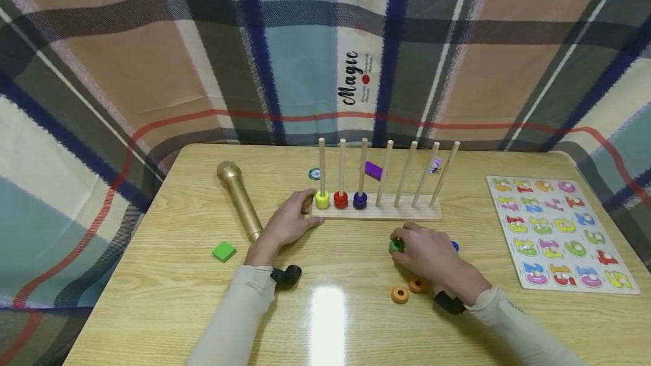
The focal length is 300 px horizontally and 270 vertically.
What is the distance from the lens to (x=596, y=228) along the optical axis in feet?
1.82

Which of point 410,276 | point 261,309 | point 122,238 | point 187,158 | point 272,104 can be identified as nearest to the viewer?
point 261,309

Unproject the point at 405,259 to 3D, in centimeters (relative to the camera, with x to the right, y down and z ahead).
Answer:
(13.6, 14.5, 49.1)

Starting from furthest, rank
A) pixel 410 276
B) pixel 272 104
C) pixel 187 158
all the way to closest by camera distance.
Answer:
pixel 187 158 > pixel 272 104 > pixel 410 276

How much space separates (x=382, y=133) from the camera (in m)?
0.74

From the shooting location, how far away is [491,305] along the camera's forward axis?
15.11 inches

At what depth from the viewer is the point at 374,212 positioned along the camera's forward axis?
618mm

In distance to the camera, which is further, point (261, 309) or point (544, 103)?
point (544, 103)

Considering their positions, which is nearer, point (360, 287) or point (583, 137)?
point (360, 287)

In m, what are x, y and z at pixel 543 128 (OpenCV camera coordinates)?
(0.509, -0.142, 0.642)

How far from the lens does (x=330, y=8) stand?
0.52 metres

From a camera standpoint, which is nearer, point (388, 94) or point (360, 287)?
point (360, 287)

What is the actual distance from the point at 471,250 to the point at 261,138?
1.869 feet

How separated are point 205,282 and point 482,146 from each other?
702 millimetres

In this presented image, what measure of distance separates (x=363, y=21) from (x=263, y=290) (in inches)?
20.52

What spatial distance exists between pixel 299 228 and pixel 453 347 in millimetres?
333

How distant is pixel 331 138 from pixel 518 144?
0.47 m

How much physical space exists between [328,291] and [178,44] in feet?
1.86

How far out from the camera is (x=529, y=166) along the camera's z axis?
0.69 metres

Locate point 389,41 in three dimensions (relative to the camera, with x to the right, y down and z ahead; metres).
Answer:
(0.116, -0.283, 0.524)

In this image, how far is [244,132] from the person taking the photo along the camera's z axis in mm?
771

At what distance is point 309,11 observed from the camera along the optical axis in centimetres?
52.1

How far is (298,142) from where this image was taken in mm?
770
